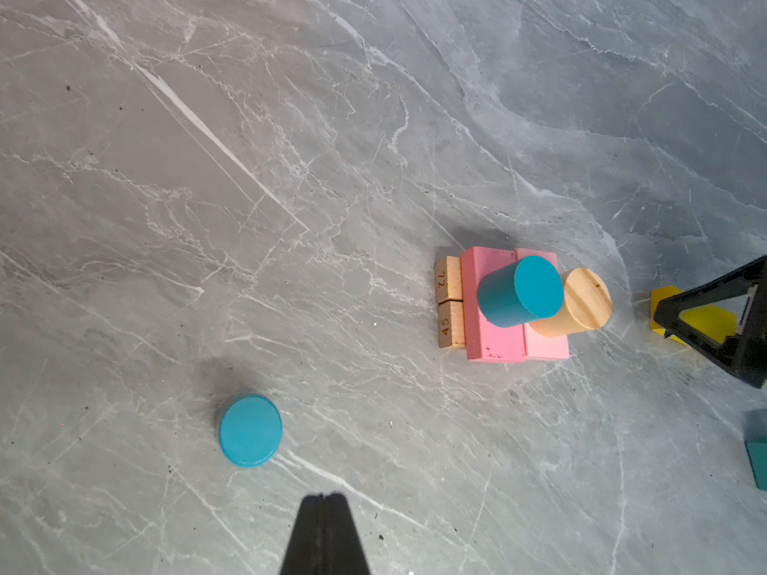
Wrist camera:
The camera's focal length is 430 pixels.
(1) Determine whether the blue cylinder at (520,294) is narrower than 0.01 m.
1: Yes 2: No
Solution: 2
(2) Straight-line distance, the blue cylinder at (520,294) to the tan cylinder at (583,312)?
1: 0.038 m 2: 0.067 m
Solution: 1
